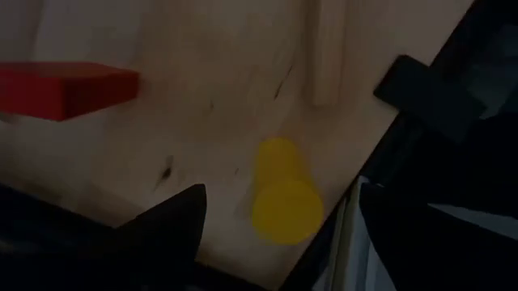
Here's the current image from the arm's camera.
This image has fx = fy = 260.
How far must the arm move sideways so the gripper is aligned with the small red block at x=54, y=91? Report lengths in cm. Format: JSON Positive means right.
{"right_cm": -9}
